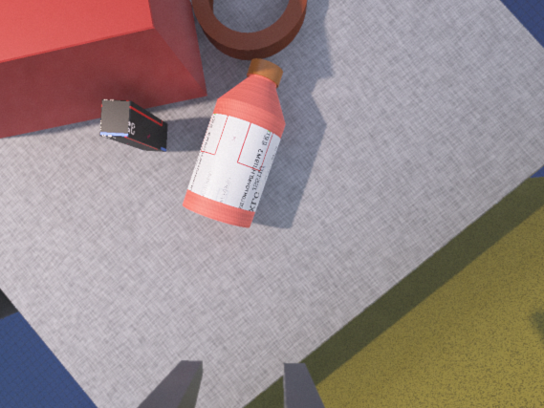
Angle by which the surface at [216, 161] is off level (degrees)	17
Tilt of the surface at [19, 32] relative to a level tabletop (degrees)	0
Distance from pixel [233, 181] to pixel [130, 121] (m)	0.09
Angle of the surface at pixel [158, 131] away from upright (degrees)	0
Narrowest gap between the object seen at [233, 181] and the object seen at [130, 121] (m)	0.04
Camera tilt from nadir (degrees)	3
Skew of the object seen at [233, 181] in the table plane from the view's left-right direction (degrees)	71
